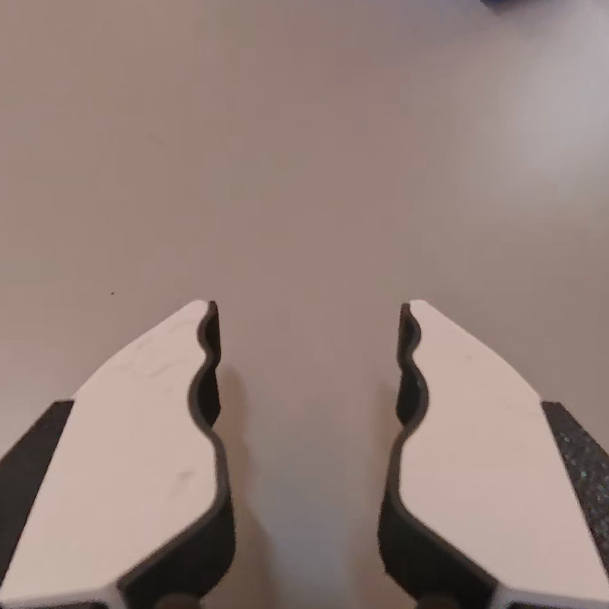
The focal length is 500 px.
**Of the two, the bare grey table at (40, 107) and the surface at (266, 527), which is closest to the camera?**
The surface at (266, 527).

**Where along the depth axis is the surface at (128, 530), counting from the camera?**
66 millimeters.

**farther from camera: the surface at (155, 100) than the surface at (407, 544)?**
Yep.

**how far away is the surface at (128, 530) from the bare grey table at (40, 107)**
201 millimeters.

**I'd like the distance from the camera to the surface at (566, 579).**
59 millimeters.

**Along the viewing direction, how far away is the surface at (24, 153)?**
199 millimeters.

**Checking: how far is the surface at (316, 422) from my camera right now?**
175 millimeters.

